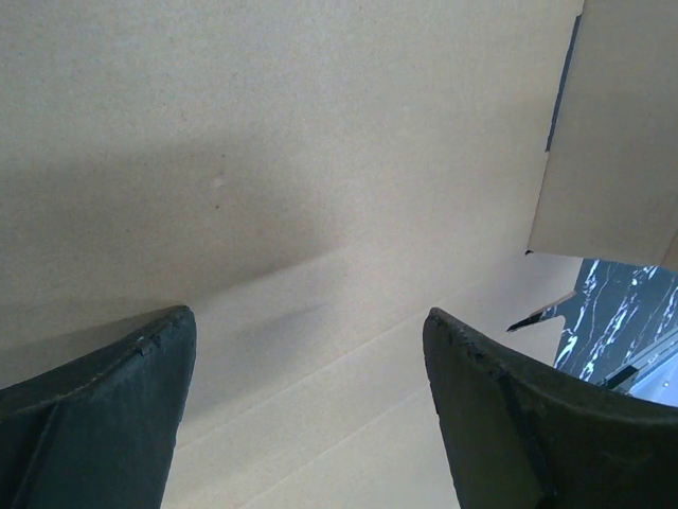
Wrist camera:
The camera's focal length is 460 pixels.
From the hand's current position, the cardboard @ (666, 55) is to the right.
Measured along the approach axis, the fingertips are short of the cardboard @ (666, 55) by 101 millimeters.
